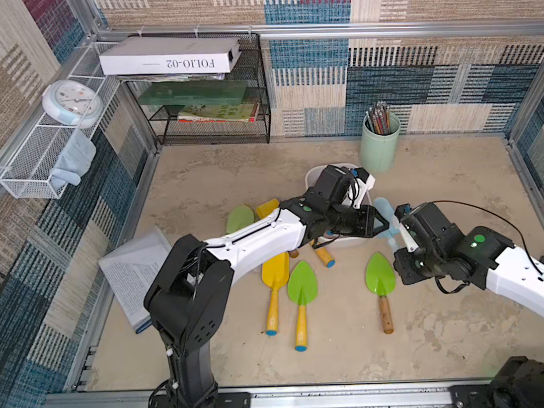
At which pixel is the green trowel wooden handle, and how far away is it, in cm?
(379, 277), 92.4 cm
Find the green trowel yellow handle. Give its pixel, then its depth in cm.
(302, 285), 91.8 cm
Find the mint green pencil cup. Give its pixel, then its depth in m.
(377, 149), 1.080 m
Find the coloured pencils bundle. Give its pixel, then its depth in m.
(378, 115), 1.047 m
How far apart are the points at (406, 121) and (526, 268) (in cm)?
78.0
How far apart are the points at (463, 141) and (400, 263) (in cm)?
67.1
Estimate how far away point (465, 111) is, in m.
1.210
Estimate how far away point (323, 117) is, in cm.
121.1
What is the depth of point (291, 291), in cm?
91.1
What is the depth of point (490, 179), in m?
1.137
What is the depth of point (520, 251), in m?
0.542
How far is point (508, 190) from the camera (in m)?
1.108
